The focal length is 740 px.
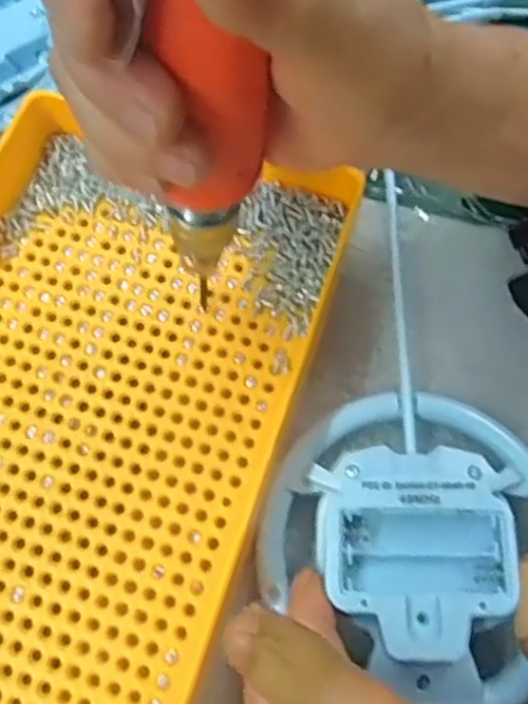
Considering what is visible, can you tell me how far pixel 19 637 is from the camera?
263mm

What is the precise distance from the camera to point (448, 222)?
30.6 cm

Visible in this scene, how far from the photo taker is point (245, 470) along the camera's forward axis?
0.888 feet

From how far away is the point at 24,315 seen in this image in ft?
0.979

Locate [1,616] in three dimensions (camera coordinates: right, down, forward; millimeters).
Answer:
(-86, 83, 266)

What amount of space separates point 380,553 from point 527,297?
0.101 metres

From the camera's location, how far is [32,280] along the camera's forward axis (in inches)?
11.92

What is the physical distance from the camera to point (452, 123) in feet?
0.679

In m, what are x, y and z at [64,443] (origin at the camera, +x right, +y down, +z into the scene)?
(-0.071, 0.029, 0.279)

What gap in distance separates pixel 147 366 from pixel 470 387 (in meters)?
0.123

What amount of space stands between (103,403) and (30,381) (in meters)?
0.030

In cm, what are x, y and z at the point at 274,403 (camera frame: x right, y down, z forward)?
(0.5, 1.6, 27.6)

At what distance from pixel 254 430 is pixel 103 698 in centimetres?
9.3

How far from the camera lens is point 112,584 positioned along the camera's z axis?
10.40 inches

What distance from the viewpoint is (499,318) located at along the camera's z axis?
293 mm

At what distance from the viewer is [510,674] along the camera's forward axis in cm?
24.9

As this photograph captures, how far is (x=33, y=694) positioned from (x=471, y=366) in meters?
0.185

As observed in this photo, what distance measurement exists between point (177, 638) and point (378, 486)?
8.1 cm
